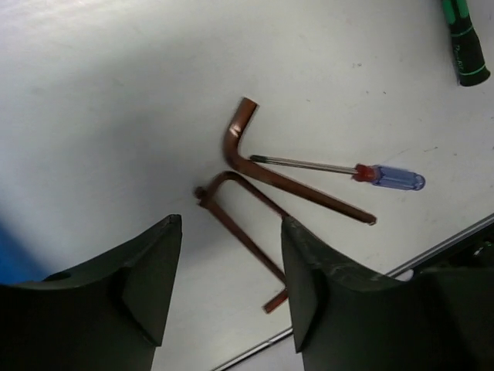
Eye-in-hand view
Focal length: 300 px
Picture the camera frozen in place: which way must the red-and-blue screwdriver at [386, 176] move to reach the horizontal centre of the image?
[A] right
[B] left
B
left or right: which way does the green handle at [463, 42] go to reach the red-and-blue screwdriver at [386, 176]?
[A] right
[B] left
B
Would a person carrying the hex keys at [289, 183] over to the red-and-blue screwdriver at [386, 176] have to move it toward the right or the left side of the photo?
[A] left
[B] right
B
